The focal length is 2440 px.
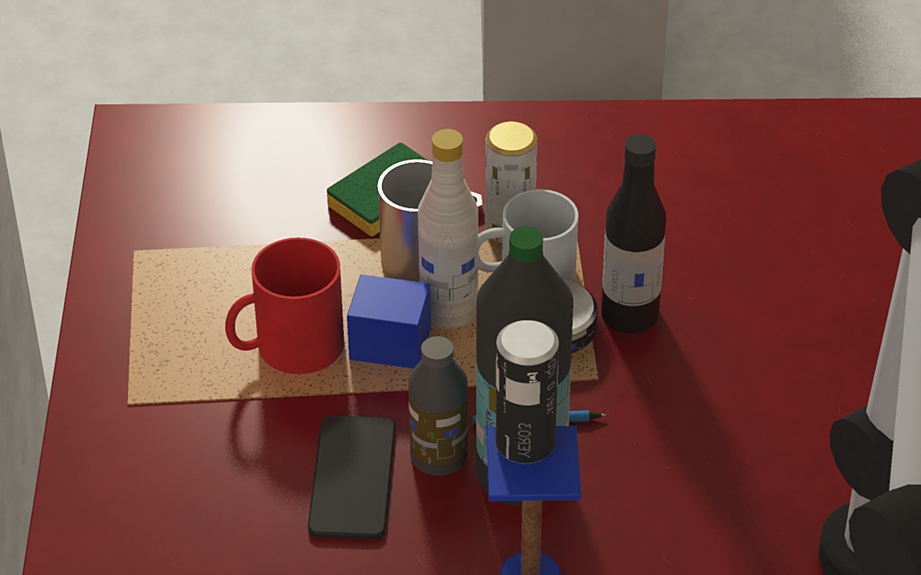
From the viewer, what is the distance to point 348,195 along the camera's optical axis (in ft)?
8.585

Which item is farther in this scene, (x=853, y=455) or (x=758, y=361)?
(x=758, y=361)

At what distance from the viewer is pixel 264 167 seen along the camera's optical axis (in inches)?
105.80

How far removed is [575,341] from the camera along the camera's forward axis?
8.073 feet

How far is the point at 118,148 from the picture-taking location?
2.711m

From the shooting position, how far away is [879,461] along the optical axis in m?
2.117

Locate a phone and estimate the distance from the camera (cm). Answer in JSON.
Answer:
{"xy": [352, 477], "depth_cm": 235.0}

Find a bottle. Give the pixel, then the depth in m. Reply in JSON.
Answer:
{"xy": [634, 244], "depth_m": 2.412}

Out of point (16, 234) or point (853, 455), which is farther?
point (16, 234)

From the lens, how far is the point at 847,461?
216.5 cm

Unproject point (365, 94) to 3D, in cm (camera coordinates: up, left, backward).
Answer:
(32.3, 15.8, -407.9)

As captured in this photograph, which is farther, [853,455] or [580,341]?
[580,341]

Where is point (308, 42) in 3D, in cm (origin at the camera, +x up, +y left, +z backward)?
(42.0, 26.1, -417.9)

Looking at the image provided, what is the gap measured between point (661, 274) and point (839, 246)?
0.235 m

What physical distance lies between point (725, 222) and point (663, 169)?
10.7 cm

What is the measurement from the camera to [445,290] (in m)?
2.465

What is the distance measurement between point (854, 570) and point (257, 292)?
0.641 metres

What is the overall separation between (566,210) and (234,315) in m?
0.371

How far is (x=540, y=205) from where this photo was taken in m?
2.542
